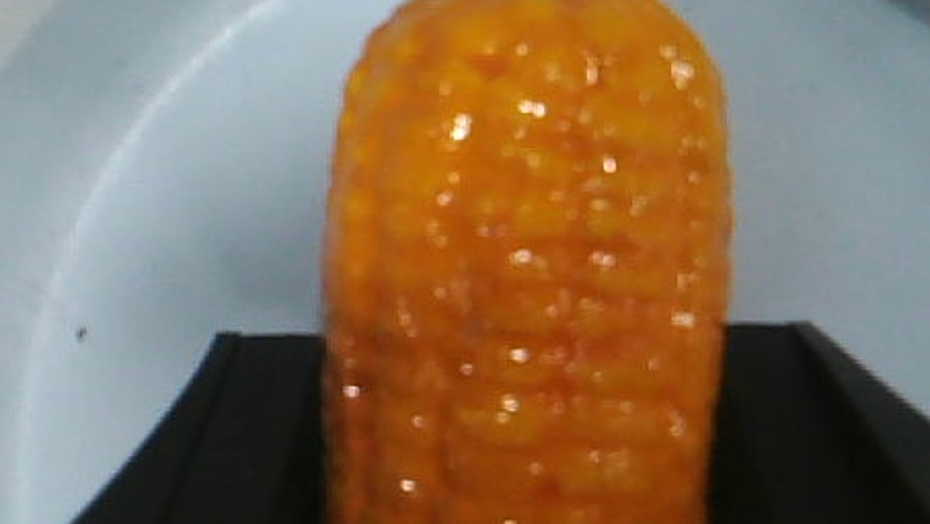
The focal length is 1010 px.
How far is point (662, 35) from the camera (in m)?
0.101
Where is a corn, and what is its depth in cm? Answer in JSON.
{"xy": [530, 218], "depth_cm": 9.2}
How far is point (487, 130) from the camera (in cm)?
9.4
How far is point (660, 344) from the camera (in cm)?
9.5
